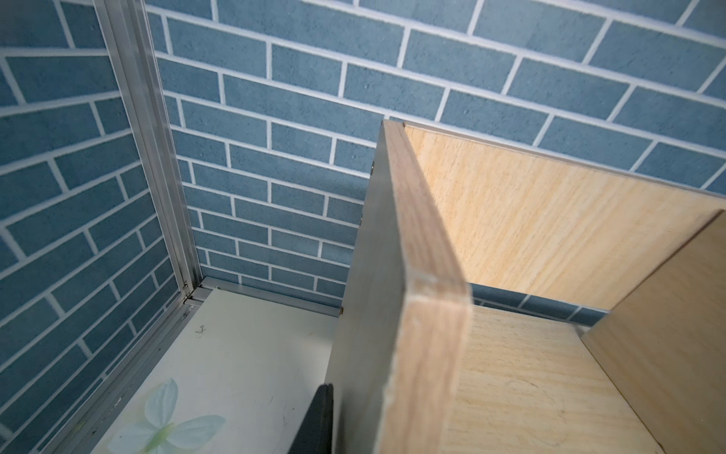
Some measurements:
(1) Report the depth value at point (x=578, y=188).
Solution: 14.6 centimetres, roughly.
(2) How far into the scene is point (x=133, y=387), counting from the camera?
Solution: Roughly 36.7 centimetres.
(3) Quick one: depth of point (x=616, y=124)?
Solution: It's about 29.5 centimetres away.
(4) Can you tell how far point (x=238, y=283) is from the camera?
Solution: I'd estimate 52.8 centimetres.
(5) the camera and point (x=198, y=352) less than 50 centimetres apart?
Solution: Yes
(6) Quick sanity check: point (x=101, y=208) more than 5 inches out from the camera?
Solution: Yes
